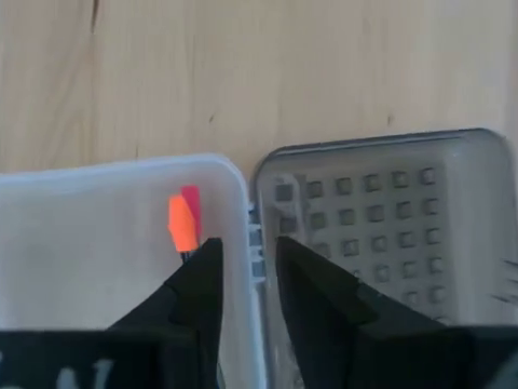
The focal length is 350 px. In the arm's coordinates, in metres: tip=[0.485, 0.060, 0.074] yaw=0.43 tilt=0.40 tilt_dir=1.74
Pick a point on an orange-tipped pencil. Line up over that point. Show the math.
Orange-tipped pencil: at (182, 220)
Where the gripper would land: (223, 233)
Offset right in the picture: about -0.020 m
Offset up in the picture: about 0.006 m
Picture right, in the arm's axes = (cos(yaw), sin(yaw)) = (cos(0.43), sin(0.43)) = (0.909, 0.417)
Picture up, in the arm's axes = (-sin(yaw), cos(yaw)) = (-0.417, 0.909)
Move = offset right * picture right + offset up * picture up = -0.020 * (0.909, 0.417) + 0.006 * (-0.417, 0.909) = (-0.021, -0.003) m
New position = tip + move = (0.485, 0.060) + (-0.021, -0.003) = (0.464, 0.057) m
Length of the move = sqrt((-0.021)^2 + (-0.003)^2) = 0.021 m
Already lined up (within 0.02 m)? 0.021 >= 0.02, so no
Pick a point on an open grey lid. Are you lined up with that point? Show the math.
Open grey lid: at (390, 228)
Where the gripper would land: (223, 233)
Offset right in the picture: about 0.092 m
Offset up in the picture: about 0.002 m
Picture right, in the arm's axes = (cos(yaw), sin(yaw)) = (cos(0.43), sin(0.43)) = (0.909, 0.417)
Picture up, in the arm's axes = (-sin(yaw), cos(yaw)) = (-0.417, 0.909)
Move = offset right * picture right + offset up * picture up = 0.092 * (0.909, 0.417) + 0.002 * (-0.417, 0.909) = (0.083, 0.040) m
New position = tip + move = (0.485, 0.060) + (0.083, 0.040) = (0.568, 0.100) m
Length of the move = sqrt(0.083^2 + 0.040^2) = 0.092 m
Lined up (within 0.02 m)? 0.092 >= 0.02, so no
